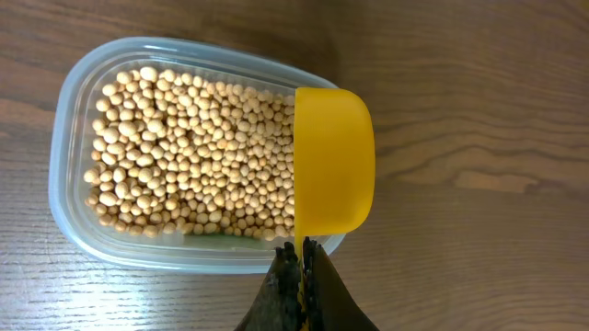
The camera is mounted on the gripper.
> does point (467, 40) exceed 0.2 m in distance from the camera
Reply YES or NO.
YES
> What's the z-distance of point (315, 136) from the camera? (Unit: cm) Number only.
10.6
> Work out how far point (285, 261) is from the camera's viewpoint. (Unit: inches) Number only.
3.1
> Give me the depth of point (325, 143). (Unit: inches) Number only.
4.2
